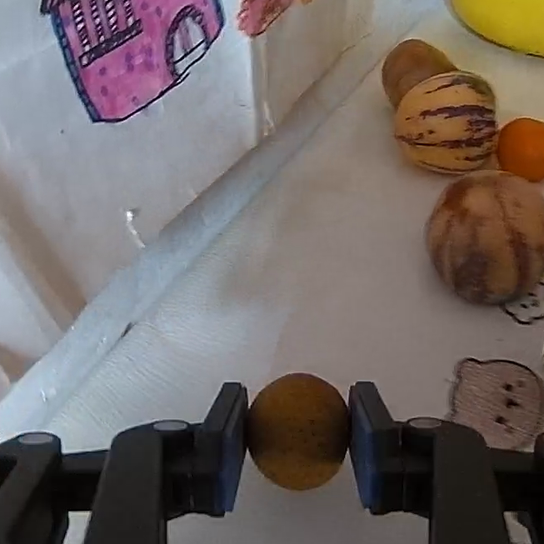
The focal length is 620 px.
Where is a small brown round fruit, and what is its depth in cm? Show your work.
Pixel: (297, 432)
Opposite edges: (297, 373), (297, 491)
Span in pixels = 491 - 373 = 118 px
True span ≈ 2.7 cm
Distance from the camera = focal length × true span / span in pixels = 620 × 2.7 / 118 = 14.2 cm
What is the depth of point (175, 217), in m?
0.208
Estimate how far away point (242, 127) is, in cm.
24.3
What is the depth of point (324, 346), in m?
0.211
